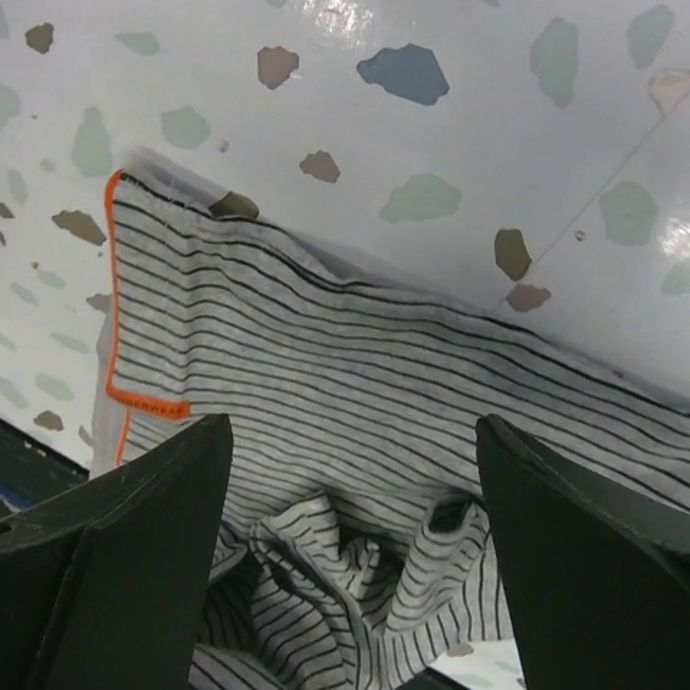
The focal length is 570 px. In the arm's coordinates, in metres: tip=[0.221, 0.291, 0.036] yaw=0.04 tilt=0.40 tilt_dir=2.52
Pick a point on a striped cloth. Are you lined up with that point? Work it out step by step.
Striped cloth: at (355, 568)
Going straight down, the gripper lands at: (380, 362)
Offset right in the image ~ -0.004 m
Offset up in the image ~ -0.091 m
Image right, in the arm's axes = (cos(yaw), sin(yaw)) = (cos(0.04), sin(0.04)) = (0.999, 0.040)
Image up, in the arm's axes = (-sin(yaw), cos(yaw)) = (-0.040, 0.999)
Move = offset right * image right + offset up * image up = -0.004 * (0.999, 0.040) + (-0.091) * (-0.040, 0.999) = (0.000, -0.091) m
Target = tip + move = (0.221, 0.291) + (0.000, -0.091) = (0.221, 0.200) m
Length of the move = sqrt(0.000**2 + (-0.091)**2) = 0.091 m
Lined up (within 0.02 m)? 0.091 >= 0.02, so no
